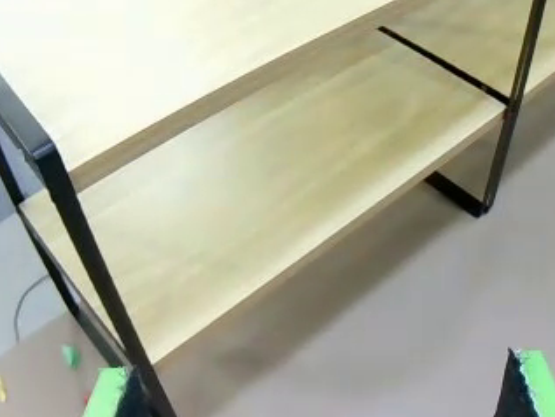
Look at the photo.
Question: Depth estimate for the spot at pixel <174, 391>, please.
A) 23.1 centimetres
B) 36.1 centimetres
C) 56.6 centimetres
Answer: C) 56.6 centimetres

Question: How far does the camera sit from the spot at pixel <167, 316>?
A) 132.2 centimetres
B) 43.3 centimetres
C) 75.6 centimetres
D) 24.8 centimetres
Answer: B) 43.3 centimetres

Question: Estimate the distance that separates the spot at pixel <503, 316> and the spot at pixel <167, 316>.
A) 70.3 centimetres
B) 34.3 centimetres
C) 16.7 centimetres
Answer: B) 34.3 centimetres

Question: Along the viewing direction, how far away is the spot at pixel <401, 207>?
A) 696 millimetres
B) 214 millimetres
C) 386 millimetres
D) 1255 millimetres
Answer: A) 696 millimetres

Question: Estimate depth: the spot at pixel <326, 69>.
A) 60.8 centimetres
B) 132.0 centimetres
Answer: A) 60.8 centimetres

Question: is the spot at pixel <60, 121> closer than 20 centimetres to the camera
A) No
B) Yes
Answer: A) No

